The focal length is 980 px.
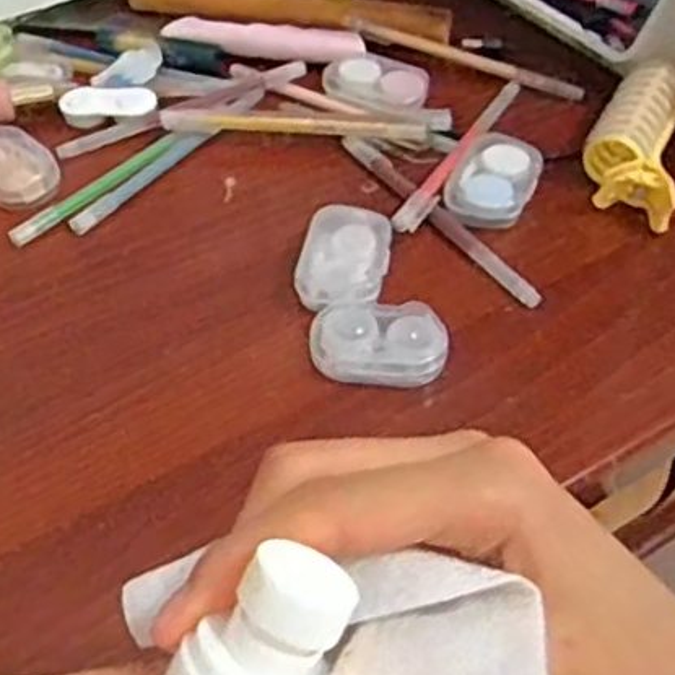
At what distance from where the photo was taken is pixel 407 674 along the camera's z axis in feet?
0.634

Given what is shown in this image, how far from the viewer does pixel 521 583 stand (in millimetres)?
218

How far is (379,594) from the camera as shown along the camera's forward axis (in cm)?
21.7

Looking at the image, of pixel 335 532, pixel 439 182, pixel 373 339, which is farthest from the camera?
pixel 439 182

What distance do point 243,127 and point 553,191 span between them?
173 millimetres

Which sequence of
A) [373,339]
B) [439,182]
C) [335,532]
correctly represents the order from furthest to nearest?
[439,182] → [373,339] → [335,532]

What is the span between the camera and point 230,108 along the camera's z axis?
0.552 metres

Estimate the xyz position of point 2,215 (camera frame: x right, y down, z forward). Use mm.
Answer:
(-174, -63, 500)

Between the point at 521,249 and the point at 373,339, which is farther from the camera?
the point at 521,249

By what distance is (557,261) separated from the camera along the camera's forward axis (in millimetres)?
506

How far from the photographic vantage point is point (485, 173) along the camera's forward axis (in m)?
0.507

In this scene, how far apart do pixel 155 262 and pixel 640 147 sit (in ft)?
0.823

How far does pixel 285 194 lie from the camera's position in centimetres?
52.2

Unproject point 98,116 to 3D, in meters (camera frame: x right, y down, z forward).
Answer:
(-0.138, -0.127, 0.555)

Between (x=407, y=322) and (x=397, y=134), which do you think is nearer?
(x=407, y=322)

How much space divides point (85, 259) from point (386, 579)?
31.8 centimetres

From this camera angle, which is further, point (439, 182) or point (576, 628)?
point (439, 182)

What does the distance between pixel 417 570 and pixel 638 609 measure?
54 millimetres

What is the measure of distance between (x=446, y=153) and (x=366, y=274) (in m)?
0.115

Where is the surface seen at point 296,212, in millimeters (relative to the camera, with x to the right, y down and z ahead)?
(-21, -66, 514)

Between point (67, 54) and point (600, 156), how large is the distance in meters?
0.329

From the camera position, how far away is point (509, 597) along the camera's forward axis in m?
0.216

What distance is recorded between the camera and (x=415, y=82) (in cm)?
55.6
